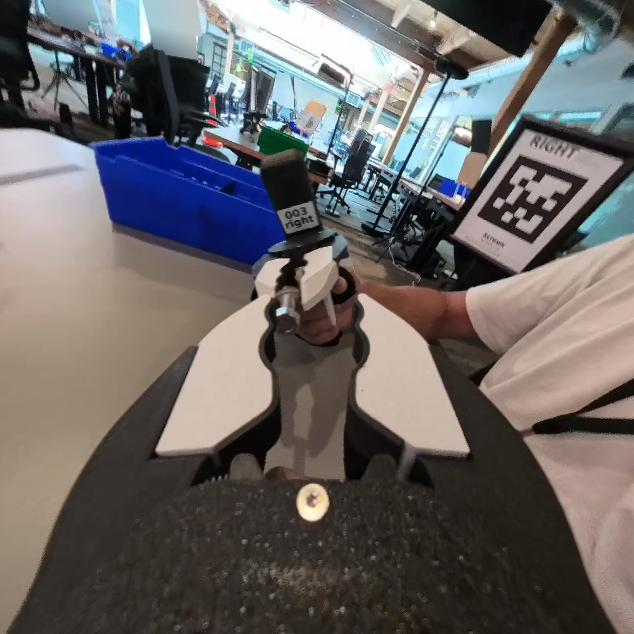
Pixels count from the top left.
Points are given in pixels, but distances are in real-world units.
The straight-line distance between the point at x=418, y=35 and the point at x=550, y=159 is 21.0 feet.
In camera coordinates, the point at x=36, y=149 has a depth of 1.7 feet.
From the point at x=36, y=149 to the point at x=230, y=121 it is 18.0 feet.
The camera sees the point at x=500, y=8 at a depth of 9.6 feet.
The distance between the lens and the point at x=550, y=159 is 1.9 feet.
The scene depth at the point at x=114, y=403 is 0.7 feet.
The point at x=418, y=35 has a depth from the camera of 15.6 feet.
